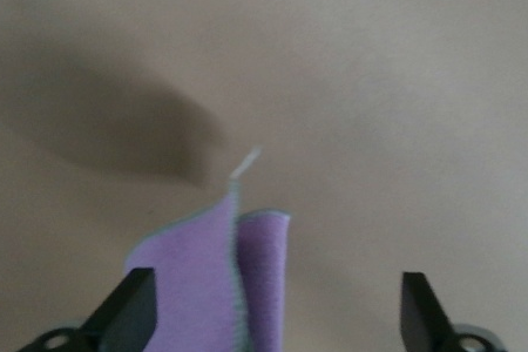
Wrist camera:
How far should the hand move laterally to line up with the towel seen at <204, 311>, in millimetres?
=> Left: 34 mm
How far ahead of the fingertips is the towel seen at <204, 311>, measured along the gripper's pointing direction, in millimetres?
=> About 30 mm
